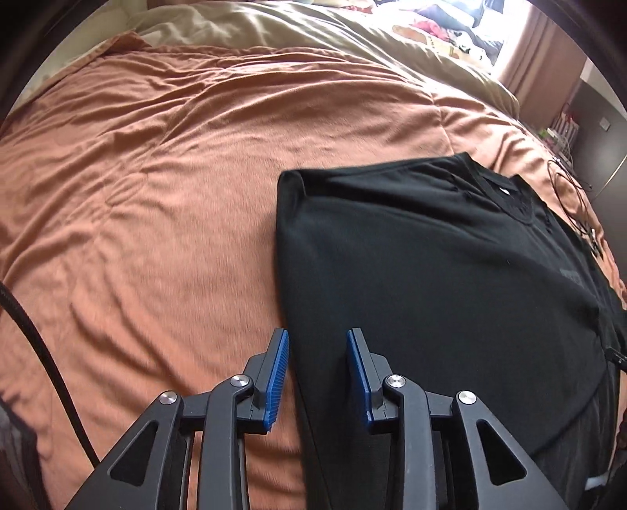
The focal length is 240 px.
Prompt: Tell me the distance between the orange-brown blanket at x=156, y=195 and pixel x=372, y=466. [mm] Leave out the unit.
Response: 264

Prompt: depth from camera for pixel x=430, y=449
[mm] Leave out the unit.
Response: 46

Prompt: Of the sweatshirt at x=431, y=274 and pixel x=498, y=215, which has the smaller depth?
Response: sweatshirt at x=431, y=274

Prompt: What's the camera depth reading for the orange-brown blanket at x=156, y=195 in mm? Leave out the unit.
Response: 182

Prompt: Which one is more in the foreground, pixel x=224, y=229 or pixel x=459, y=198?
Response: pixel x=224, y=229

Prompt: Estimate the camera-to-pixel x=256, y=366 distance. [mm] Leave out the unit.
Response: 91

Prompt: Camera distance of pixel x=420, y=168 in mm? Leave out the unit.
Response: 241

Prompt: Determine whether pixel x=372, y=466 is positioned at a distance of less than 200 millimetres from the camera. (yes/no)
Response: yes

